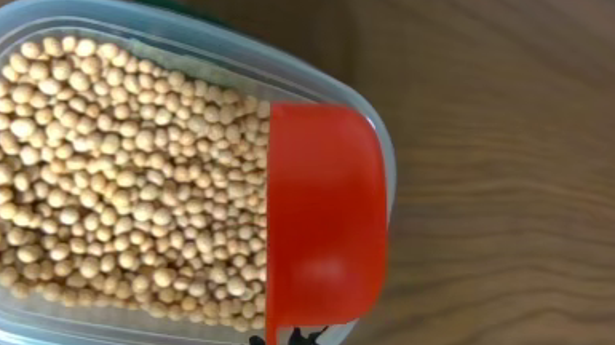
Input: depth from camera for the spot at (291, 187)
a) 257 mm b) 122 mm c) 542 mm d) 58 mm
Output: b) 122 mm
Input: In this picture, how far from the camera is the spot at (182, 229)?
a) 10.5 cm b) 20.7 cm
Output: b) 20.7 cm
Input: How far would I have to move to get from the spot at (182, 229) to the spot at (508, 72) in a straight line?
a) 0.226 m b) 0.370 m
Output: a) 0.226 m
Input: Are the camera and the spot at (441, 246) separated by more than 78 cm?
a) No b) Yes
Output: a) No
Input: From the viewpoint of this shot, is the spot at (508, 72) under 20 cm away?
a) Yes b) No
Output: b) No
